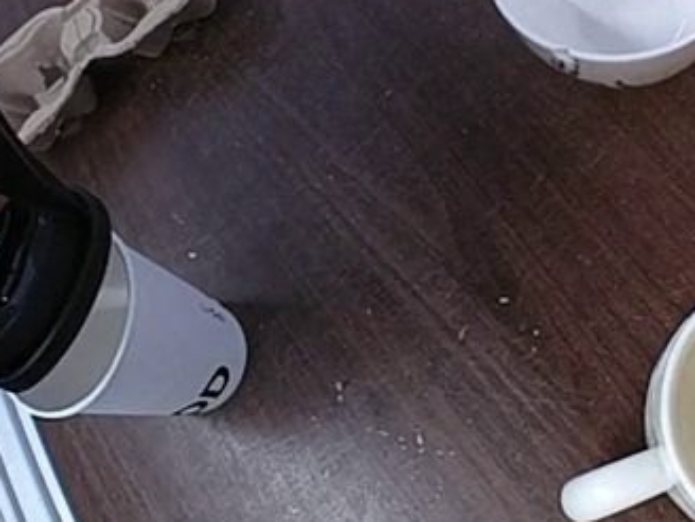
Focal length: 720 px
For the point at x=147, y=484 versus the point at x=607, y=228, closer to the camera is the point at x=607, y=228.
The point at x=168, y=302 lies at roughly 0.304 metres from the camera.
The nearer to the camera, of the point at x=331, y=96 and the point at x=56, y=344, is the point at x=56, y=344.
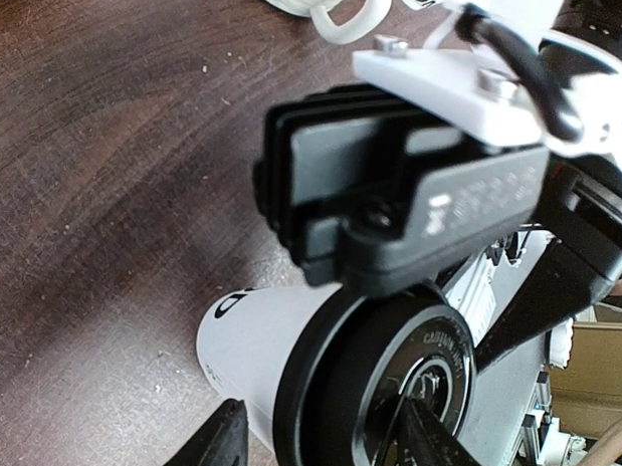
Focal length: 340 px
For the point at x=228, y=165 versus the point at x=290, y=43, closer to the camera is the point at x=228, y=165.
The point at x=323, y=227 lies at roughly 0.045 metres from the camera.
The nearer to the camera, of the point at x=102, y=396 and the point at x=566, y=171, is the point at x=566, y=171.
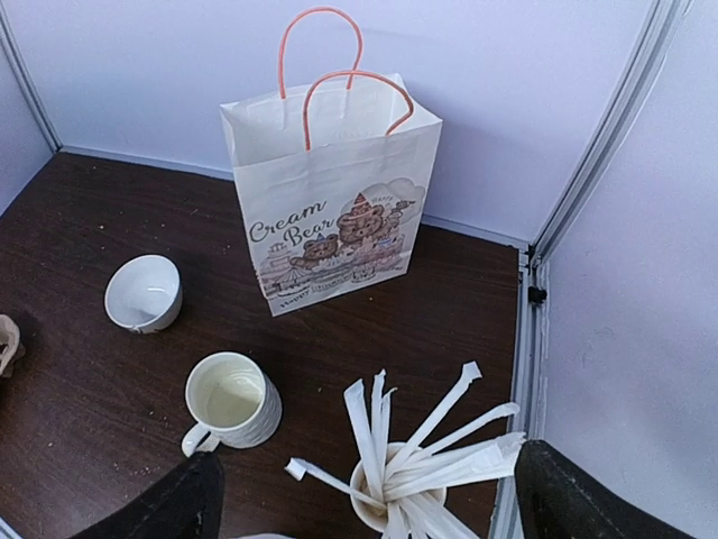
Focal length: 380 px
For the point at x=112, y=382 versus the point at x=106, y=256, closer to the camera is the point at x=112, y=382.
The point at x=468, y=222 lies at roughly 0.650 metres from the camera.
The nearer to the camera, of the point at x=443, y=262 and the point at x=582, y=226, is the point at x=582, y=226.
